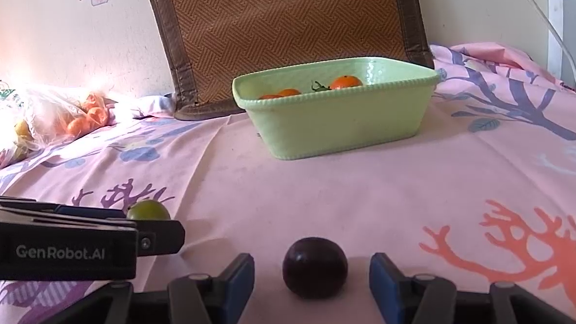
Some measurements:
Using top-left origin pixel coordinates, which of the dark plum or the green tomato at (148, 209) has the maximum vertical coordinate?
the dark plum
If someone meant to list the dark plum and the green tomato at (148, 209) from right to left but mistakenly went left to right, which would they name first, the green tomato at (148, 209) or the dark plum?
the green tomato
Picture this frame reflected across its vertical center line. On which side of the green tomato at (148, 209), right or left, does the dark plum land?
left
